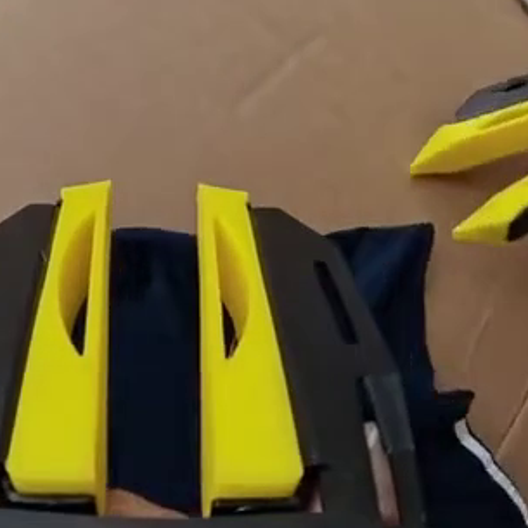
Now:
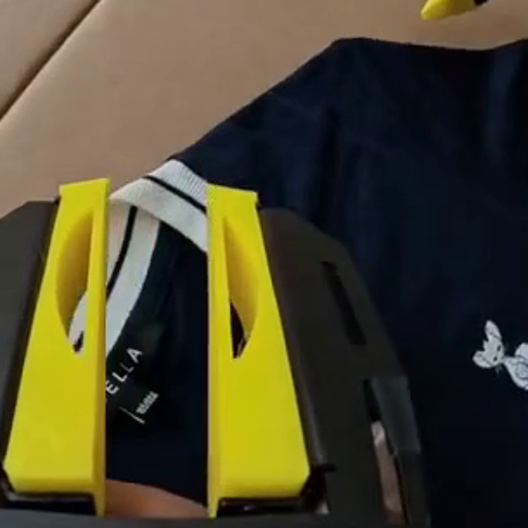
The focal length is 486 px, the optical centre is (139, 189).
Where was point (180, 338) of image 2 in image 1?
out of view
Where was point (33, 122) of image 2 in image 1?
out of view
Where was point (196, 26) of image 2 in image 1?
out of view
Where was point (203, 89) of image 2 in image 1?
out of view
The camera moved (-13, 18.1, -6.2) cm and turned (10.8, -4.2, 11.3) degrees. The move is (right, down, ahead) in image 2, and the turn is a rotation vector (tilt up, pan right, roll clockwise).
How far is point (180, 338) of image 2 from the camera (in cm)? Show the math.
In image 1: out of view, so can't triangulate
Depth ≈ 27.8 cm
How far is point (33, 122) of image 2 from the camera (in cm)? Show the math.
In image 1: out of view, so can't triangulate
Depth ≈ 32.8 cm
